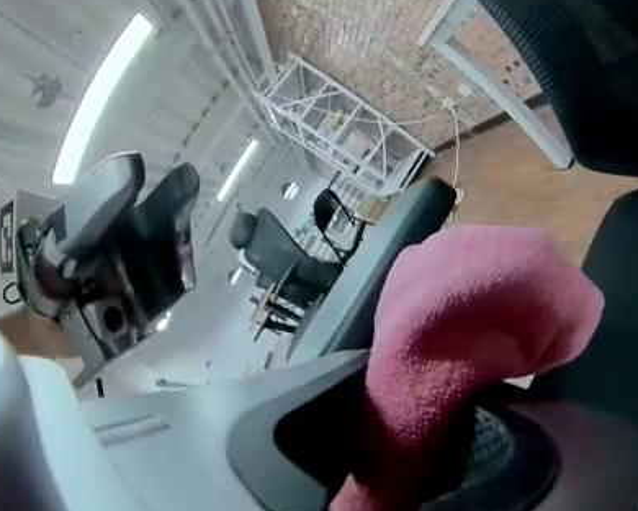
- From the camera's point of view, which is nearer: the surface at column 341, row 90 or the pink cloth near column 470, row 312? Answer in a sentence.
- Checking the surface at column 341, row 90 against the pink cloth near column 470, row 312, the one with less depth is the pink cloth near column 470, row 312.
- From the camera's point of view, which is nearer: the surface at column 372, row 95 or the surface at column 401, row 162? Answer in a sentence.
- Checking the surface at column 372, row 95 against the surface at column 401, row 162, the one with less depth is the surface at column 372, row 95.
- From the camera's point of view, which is nearer: the surface at column 270, row 51 or the surface at column 386, row 18? Answer in a sentence.
- Checking the surface at column 270, row 51 against the surface at column 386, row 18, the one with less depth is the surface at column 386, row 18.
- From the camera's point of view, which is nearer: the surface at column 581, row 174 or the surface at column 427, row 141? Answer in a sentence.
- Checking the surface at column 581, row 174 against the surface at column 427, row 141, the one with less depth is the surface at column 581, row 174.
- How far off is the pink cloth near column 470, row 312 from the surface at column 386, row 18? Reply in plain English.
- Straight-line distance, the surface at column 386, row 18 to the pink cloth near column 470, row 312: 182 centimetres.
- For the log: distance between the surface at column 270, row 51 and the surface at column 401, row 162? Answer in a sentence.
- The vector from the surface at column 270, row 51 to the surface at column 401, row 162 has a length of 213 centimetres.
- How far off is the surface at column 427, row 141 from the surface at column 581, row 174? Answer in a sentence.
- A straight line from the surface at column 581, row 174 to the surface at column 427, row 141 would be 189 centimetres long.
